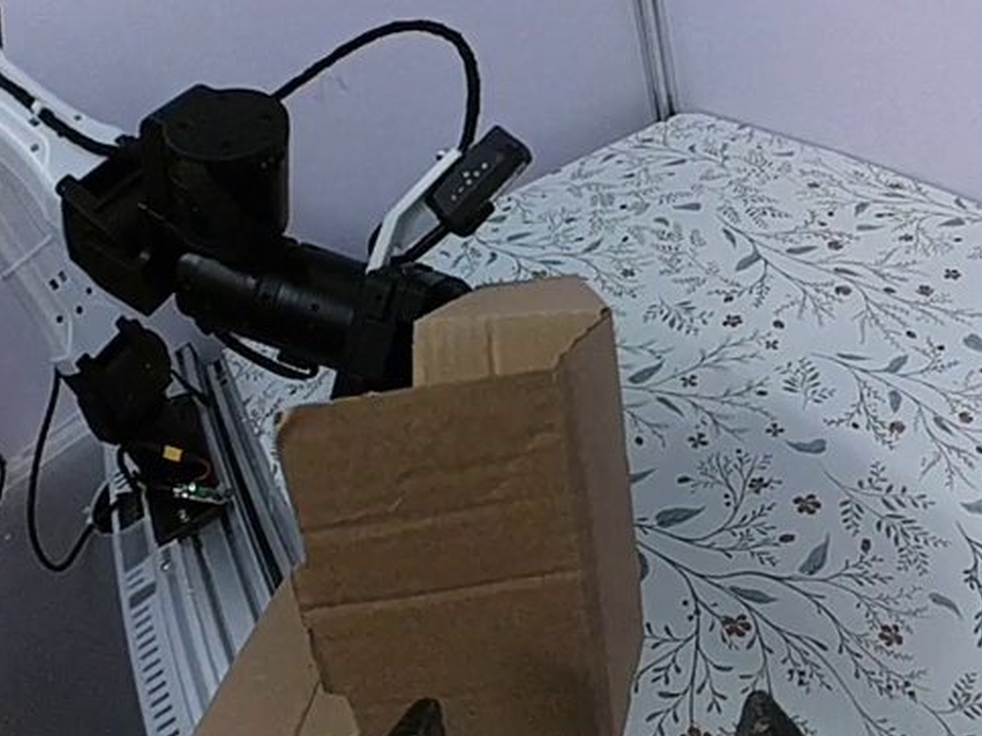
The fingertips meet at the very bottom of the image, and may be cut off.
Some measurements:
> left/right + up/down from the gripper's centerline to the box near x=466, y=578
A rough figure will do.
left 2 centimetres; up 1 centimetre
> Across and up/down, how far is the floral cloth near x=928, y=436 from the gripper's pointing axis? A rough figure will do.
right 24 centimetres; down 14 centimetres
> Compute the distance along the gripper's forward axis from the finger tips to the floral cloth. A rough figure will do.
roughly 31 centimetres
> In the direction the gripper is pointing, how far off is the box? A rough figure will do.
roughly 3 centimetres
